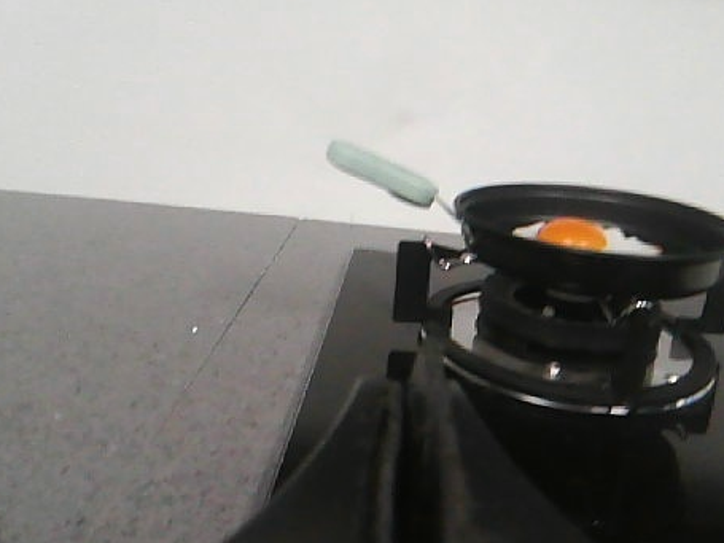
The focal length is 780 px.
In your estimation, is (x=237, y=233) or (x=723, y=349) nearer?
(x=723, y=349)

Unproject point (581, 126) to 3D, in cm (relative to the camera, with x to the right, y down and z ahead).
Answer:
(20.1, -13.3, 70.3)

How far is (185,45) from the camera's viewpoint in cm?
70.4

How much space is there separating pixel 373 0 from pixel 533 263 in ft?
1.24

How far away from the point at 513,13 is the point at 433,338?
1.184 ft

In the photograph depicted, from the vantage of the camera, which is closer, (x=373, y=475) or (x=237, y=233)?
(x=373, y=475)

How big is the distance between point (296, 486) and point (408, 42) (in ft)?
2.11

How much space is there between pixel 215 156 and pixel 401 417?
650mm

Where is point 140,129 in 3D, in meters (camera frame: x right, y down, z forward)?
(-0.203, -0.131, 0.735)

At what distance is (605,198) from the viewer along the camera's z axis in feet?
1.72

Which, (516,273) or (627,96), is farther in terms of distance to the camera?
(627,96)

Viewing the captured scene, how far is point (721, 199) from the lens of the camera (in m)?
0.71

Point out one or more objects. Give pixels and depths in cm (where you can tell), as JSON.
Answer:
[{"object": "fried egg", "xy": [586, 236]}, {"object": "pale green handle", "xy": [377, 172], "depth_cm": 41.8}]

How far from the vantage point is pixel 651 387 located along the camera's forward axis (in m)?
0.41

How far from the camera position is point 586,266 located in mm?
377

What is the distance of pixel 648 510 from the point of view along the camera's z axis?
32.5cm

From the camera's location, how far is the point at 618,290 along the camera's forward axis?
1.253 ft

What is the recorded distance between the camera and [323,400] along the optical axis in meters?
0.40
